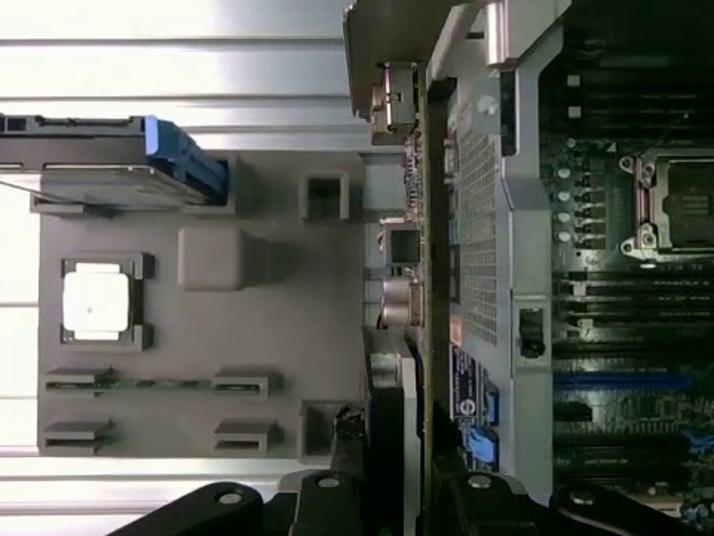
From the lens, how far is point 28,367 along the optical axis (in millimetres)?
406

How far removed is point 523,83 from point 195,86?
246 mm

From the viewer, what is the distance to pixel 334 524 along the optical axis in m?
0.09

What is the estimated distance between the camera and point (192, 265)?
0.847ft

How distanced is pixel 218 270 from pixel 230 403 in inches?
6.60

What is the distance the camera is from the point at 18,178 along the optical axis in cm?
27.2

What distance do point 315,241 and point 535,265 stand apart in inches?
7.64

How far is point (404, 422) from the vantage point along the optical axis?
0.431 feet

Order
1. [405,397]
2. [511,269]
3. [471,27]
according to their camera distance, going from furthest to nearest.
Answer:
[471,27], [511,269], [405,397]

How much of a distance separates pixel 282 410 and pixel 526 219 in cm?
23.3

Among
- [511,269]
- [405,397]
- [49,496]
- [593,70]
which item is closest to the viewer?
[405,397]

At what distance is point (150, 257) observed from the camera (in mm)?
397

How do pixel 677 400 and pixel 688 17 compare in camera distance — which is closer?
pixel 688 17

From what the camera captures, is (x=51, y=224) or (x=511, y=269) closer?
(x=511, y=269)

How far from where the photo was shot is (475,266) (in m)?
0.31

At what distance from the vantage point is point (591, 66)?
0.38 m

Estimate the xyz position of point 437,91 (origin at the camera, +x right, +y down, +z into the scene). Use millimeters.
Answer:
(51, -113, 370)

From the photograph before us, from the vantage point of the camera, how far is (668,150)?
15.09 inches

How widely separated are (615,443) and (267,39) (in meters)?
0.36

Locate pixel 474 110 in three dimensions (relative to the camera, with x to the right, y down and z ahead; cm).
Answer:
(5.1, -6.8, 25.2)

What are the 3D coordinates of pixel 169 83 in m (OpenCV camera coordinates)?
(-0.130, -0.128, 0.407)

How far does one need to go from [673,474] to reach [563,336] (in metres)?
0.12

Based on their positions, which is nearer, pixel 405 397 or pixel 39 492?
pixel 405 397
